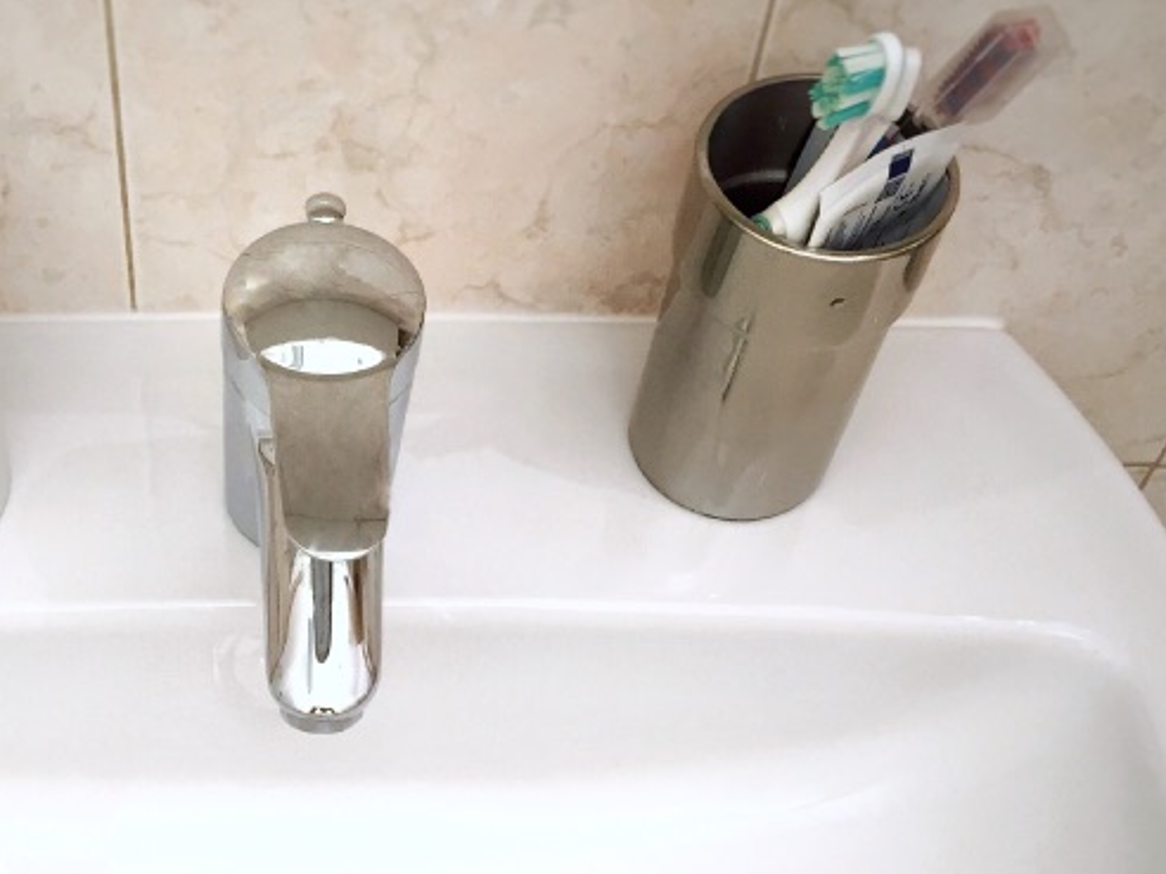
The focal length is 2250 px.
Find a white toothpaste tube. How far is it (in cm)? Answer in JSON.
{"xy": [887, 195], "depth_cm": 61.6}
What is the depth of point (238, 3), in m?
0.651
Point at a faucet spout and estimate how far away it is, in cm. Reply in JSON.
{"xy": [316, 448], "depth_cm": 54.8}
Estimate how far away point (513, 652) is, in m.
0.678
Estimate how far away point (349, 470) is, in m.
0.549
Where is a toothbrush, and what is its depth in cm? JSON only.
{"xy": [854, 121], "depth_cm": 60.3}
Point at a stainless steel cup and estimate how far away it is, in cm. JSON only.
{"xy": [761, 323], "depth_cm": 63.1}
